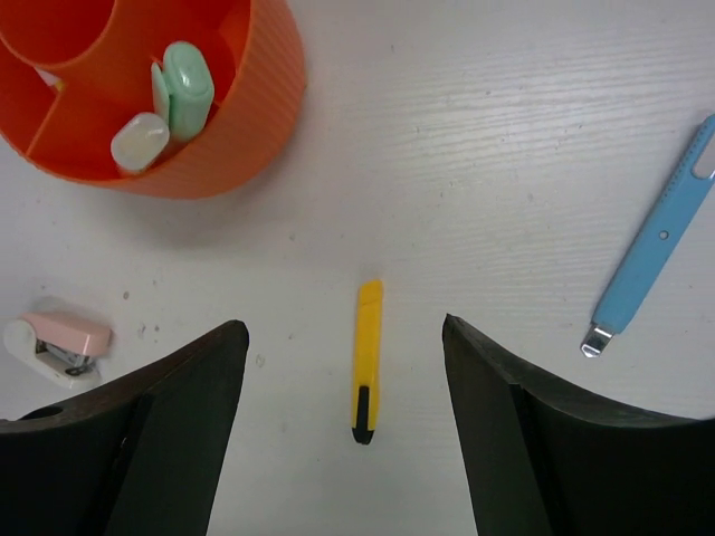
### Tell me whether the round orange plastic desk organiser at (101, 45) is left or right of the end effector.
left

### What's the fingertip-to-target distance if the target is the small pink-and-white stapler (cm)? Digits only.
24.4

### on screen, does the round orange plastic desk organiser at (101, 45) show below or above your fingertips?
above

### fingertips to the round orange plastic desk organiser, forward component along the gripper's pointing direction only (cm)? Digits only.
9.6

